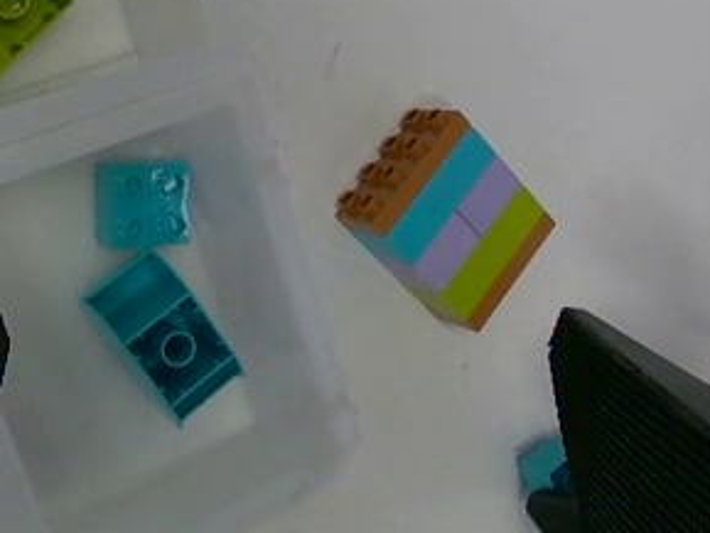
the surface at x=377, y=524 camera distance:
18.1 inches.
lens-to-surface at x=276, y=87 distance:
15.7 inches.
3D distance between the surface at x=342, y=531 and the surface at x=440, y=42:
9.0 inches.
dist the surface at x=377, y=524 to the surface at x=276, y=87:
8.2 inches.
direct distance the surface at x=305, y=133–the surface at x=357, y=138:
1.0 inches.
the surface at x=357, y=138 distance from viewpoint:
16.6 inches.
